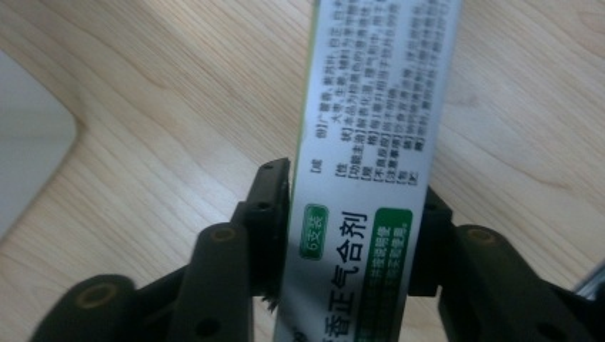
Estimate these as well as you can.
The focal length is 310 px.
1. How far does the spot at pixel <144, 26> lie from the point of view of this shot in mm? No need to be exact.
146
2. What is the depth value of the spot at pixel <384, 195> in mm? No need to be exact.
71
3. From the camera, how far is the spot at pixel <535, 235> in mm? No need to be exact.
160
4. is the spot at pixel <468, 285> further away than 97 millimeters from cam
No.
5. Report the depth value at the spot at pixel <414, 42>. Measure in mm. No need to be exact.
67
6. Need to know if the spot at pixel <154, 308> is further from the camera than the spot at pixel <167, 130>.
No.
